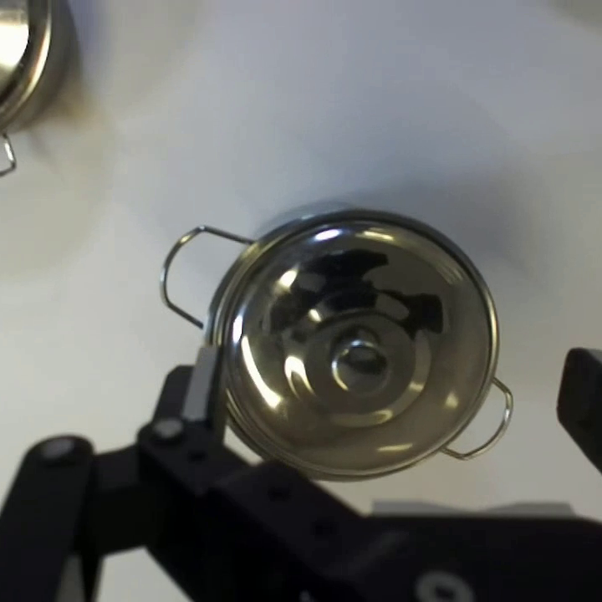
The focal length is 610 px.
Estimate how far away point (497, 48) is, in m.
0.24
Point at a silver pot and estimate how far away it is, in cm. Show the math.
Pixel: (351, 324)
Endpoints: (312, 215), (362, 478)
Size in pixels = √((362 − 312)² + (478 − 215)²) = 268 px
Real size ≈ 8.8 cm
Distance = focal length × real size / size in pixels = 610 × 8.8 / 268 = 20.0 cm
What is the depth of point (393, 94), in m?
0.25
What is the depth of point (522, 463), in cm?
28.1
